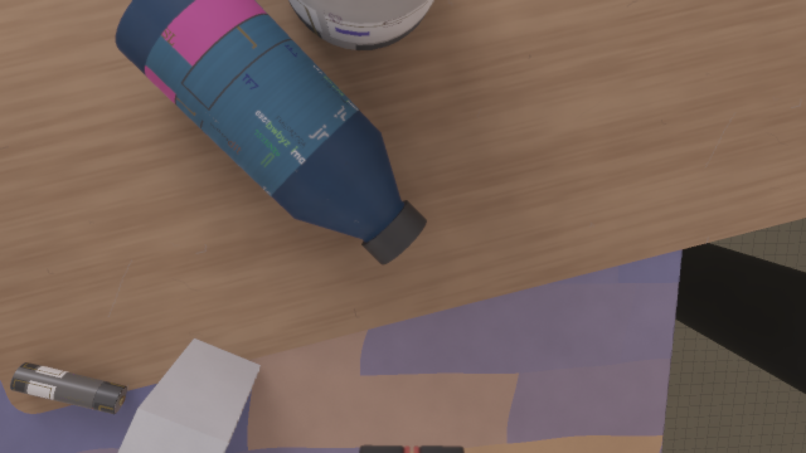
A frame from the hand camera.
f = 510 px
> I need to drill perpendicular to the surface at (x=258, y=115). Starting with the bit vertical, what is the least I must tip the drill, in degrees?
approximately 6°
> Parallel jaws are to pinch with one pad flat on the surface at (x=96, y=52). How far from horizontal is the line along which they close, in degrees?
approximately 90°
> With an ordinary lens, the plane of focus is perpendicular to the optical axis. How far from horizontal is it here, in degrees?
approximately 11°
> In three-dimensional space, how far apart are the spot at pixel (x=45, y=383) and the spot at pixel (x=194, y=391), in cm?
approximately 8.8 cm
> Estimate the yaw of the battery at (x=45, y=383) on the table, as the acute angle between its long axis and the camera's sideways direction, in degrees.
approximately 18°
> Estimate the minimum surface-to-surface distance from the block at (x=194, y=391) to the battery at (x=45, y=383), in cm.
approximately 1.8 cm
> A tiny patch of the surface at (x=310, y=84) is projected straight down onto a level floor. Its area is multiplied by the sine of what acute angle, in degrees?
approximately 44°
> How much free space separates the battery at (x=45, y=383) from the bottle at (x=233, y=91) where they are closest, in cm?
approximately 13.1 cm
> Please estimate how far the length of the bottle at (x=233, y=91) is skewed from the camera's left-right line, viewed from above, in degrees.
approximately 46°
